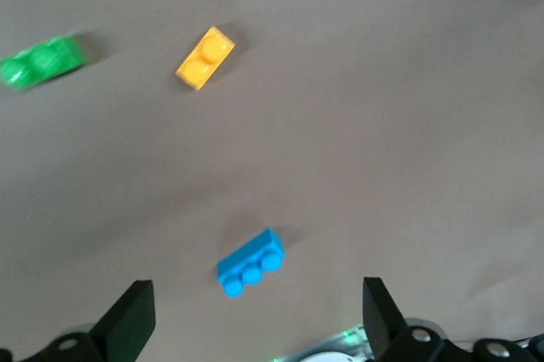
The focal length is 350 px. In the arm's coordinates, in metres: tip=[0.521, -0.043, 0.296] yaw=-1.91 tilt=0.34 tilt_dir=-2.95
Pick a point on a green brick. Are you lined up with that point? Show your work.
Green brick: at (57, 56)
Spot straight below the gripper: (231, 114)
Error right in the picture ≈ -0.164 m
Error up in the picture ≈ 0.084 m
Picture right, in the arm's axes = (cos(yaw), sin(yaw)) = (cos(-1.91), sin(-1.91)) = (-0.333, -0.943)
Picture up, in the arm's axes = (-sin(yaw), cos(yaw)) = (0.943, -0.333)
Move = error right × picture right + error up × picture up = -0.164 × (-0.333, -0.943) + 0.084 × (0.943, -0.333) = (0.134, 0.127) m
Goal = tip + move = (0.521, -0.043) + (0.134, 0.127) = (0.655, 0.084) m
Length of the move = √(0.134² + 0.127²) = 0.185 m
Lined up (within 0.02 m)? 0.185 ≥ 0.02, so no
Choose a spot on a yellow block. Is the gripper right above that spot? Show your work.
Yellow block: at (211, 50)
Spot straight below the gripper: (231, 114)
Error right in the picture ≈ -0.016 m
Error up in the picture ≈ 0.084 m
Picture right, in the arm's axes = (cos(yaw), sin(yaw)) = (cos(-1.91), sin(-1.91)) = (-0.333, -0.943)
Picture up, in the arm's axes = (-sin(yaw), cos(yaw)) = (0.943, -0.333)
Move = error right × picture right + error up × picture up = -0.016 × (-0.333, -0.943) + 0.084 × (0.943, -0.333) = (0.085, -0.013) m
Goal = tip + move = (0.521, -0.043) + (0.085, -0.013) = (0.606, -0.056) m
Length of the move = √(0.085² + (-0.013)²) = 0.086 m
Lined up (within 0.02 m)? 0.086 ≥ 0.02, so no
